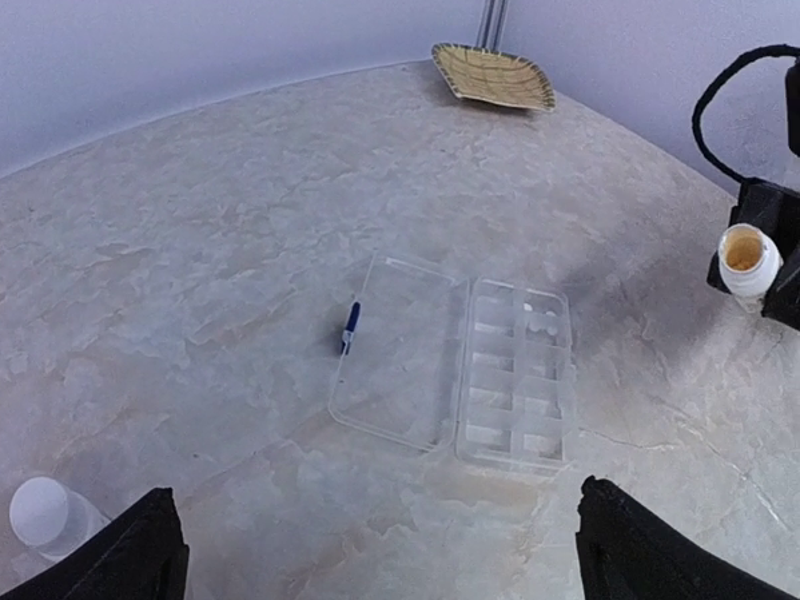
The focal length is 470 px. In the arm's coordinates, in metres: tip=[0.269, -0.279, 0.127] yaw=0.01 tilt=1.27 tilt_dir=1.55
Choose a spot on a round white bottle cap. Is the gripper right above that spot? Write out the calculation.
Round white bottle cap: at (39, 503)
Spot straight below the gripper: (352, 597)
Offset right in the image ≈ -0.123 m
Offset up in the image ≈ 0.007 m
Image right, in the arm's axes = (cos(yaw), sin(yaw)) = (cos(0.01), sin(0.01)) = (1.000, 0.010)
Image up, in the arm's axes = (-sin(yaw), cos(yaw)) = (-0.010, 1.000)
Move = offset right * image right + offset up * image up = -0.123 * (1.000, 0.010) + 0.007 * (-0.010, 1.000) = (-0.123, 0.006) m
Target = tip + move = (0.269, -0.279) + (-0.123, 0.006) = (0.146, -0.273) m
Distance to move = sqrt((-0.123)^2 + 0.006^2) = 0.123 m
Lined up (within 0.02 m)? 0.123 >= 0.02, so no
